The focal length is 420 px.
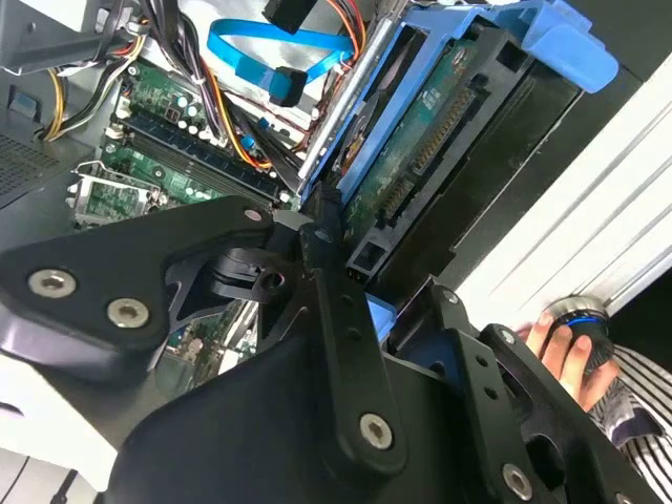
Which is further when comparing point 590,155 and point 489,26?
point 590,155

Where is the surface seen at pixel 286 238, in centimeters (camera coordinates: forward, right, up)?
(12.2, -1.4, 0.3)

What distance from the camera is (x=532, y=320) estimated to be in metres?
0.47

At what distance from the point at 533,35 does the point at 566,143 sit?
0.360ft

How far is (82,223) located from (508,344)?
0.41 meters

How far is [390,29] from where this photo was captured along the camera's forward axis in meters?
0.19

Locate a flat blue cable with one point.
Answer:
(250, 70)

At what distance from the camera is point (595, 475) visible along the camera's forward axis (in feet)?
0.27

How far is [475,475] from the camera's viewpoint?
2.73 inches

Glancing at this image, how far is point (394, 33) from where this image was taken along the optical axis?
7.27 inches

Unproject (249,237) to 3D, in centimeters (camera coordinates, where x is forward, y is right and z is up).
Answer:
(10.7, -2.2, 0.3)

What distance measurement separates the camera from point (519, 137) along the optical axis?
108 mm

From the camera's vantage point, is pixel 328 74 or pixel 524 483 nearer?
pixel 524 483

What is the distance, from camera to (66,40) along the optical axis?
23.2 cm

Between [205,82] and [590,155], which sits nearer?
[205,82]

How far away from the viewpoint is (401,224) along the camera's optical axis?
123 mm

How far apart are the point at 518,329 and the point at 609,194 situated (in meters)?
0.17

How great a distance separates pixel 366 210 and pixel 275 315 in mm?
45
